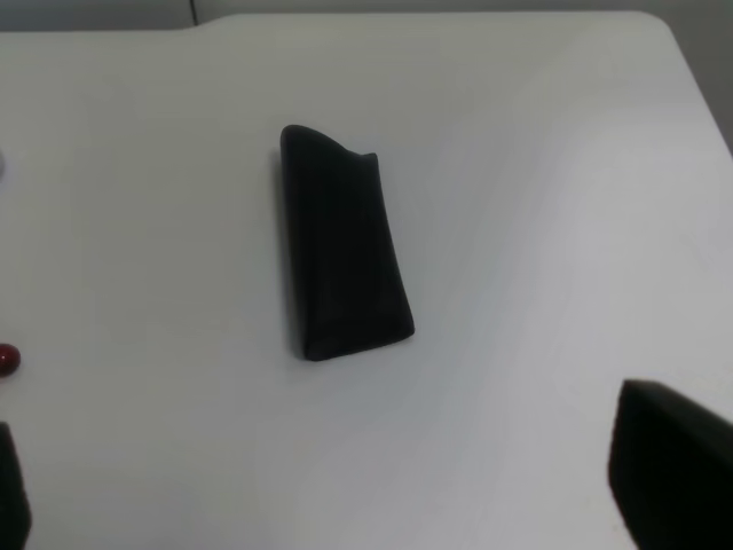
[request] Tell me which of the spot at (160, 474) and the spot at (596, 348) is more distant from the lens.
[reply] the spot at (596, 348)
[request] Tell me which of the spot at (628, 361) and the spot at (543, 183) is more distant from the lens.
[reply] the spot at (543, 183)
[request] Tell me which of the spot at (519, 268) and the single red grape @ (6, 359) is more distant from the lens.
[reply] the spot at (519, 268)
[request] The single red grape @ (6, 359) from the spot at (160, 474), distance? No need to be exact.
[reply] 4 inches
[request] Camera-to-spot at (117, 384) range? No need to be exact.
[reply] 15 inches
